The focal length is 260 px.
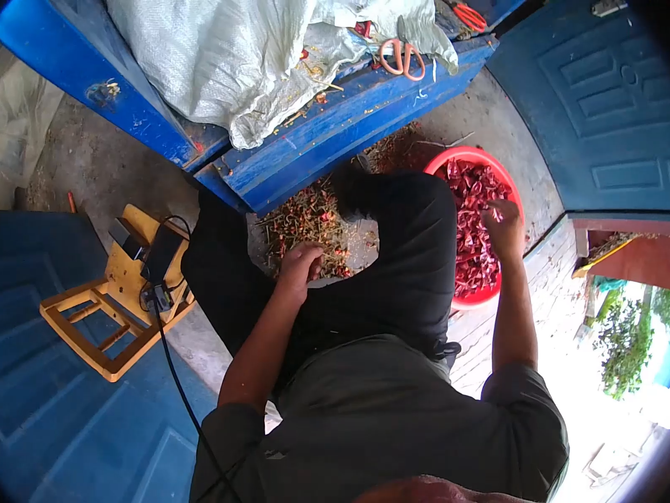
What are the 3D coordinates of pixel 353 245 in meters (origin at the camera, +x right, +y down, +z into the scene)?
(0.073, -0.024, 0.999)

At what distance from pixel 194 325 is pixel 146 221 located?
1.756 feet

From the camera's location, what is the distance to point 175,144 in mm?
263

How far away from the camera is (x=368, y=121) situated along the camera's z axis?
0.539 meters

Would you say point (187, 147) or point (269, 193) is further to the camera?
point (269, 193)

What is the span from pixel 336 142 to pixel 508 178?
0.893m

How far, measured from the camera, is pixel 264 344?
16.64 inches

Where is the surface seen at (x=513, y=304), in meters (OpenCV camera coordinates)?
(0.323, 0.094, 0.373)

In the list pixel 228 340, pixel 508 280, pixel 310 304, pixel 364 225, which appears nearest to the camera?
pixel 508 280

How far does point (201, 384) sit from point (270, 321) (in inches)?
30.40

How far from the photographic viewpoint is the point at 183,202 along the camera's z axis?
3.022 feet

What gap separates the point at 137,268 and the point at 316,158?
1.882ft

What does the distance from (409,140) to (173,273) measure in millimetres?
1020

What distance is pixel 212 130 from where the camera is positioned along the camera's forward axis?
0.339 meters

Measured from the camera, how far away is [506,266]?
1.301ft

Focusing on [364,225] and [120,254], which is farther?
[364,225]

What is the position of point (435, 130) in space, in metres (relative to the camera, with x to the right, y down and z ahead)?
(0.483, -0.565, 1.049)

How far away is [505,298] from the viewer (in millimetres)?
396

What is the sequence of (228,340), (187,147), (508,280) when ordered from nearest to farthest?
(187,147), (508,280), (228,340)

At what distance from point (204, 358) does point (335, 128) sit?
39.32 inches

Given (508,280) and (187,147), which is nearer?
(187,147)

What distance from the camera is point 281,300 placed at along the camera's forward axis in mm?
444

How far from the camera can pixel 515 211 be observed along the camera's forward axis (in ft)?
1.384
